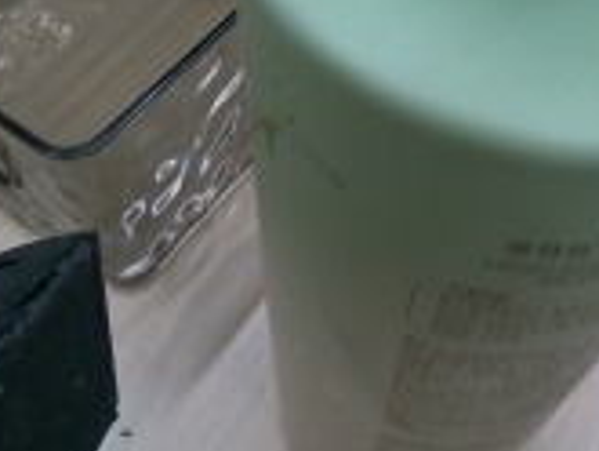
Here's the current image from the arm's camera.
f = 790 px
1. Pixel (x=306, y=249) or the green bottle at (x=528, y=147): which one is farther away from the camera?
pixel (x=306, y=249)
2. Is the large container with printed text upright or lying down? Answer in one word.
Upright
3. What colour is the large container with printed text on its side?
Pale green
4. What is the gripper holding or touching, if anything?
No gripper can be clearly seen holding or touching anything.
